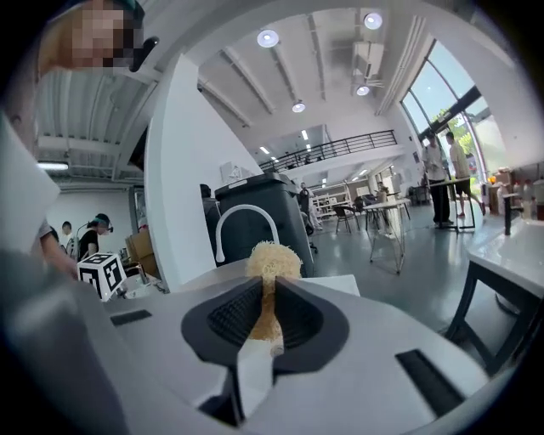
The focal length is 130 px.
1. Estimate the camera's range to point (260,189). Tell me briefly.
Roughly 78.5 centimetres.
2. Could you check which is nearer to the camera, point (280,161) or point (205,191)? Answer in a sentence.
Point (205,191) sits closer.
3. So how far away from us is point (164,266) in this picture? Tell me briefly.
Somewhere near 55.9 centimetres.
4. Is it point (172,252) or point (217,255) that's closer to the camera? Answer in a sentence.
Pretty sure it's point (217,255).
